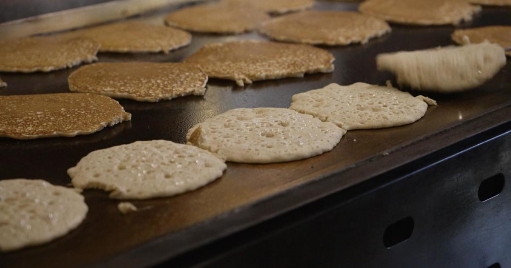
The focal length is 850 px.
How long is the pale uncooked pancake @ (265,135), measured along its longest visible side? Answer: 11.2 cm
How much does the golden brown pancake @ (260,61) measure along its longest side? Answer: 13.8 cm
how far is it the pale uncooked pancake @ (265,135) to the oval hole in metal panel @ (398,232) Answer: 12.4 cm
